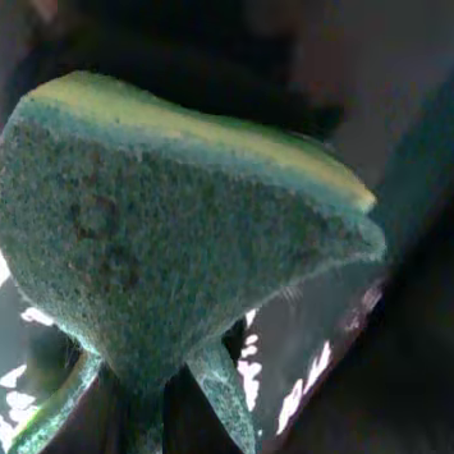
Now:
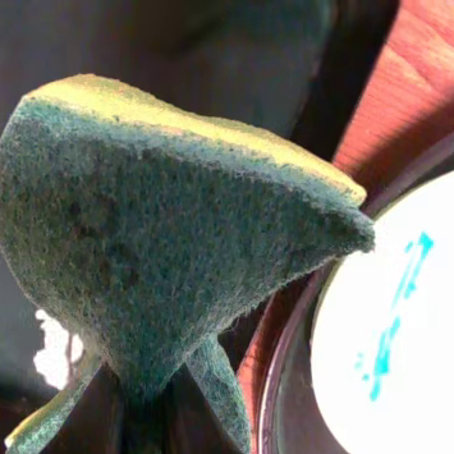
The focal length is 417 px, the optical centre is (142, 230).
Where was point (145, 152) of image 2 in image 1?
moved
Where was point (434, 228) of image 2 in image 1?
out of view
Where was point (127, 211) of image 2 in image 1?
moved
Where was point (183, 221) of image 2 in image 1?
moved
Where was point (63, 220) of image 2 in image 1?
moved
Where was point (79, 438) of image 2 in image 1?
on the gripper
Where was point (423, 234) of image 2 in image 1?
out of view
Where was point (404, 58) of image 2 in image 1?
out of view
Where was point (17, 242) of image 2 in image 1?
on the gripper
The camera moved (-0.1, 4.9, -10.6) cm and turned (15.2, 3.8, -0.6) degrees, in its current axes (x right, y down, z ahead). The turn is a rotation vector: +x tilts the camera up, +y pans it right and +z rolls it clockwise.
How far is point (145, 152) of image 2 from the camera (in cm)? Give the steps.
Match in image 1: it moved, so can't triangulate
Depth ≈ 6.8 cm
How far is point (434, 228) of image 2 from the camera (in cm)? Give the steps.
Match in image 1: out of view, so can't triangulate
Depth ≈ 21.5 cm
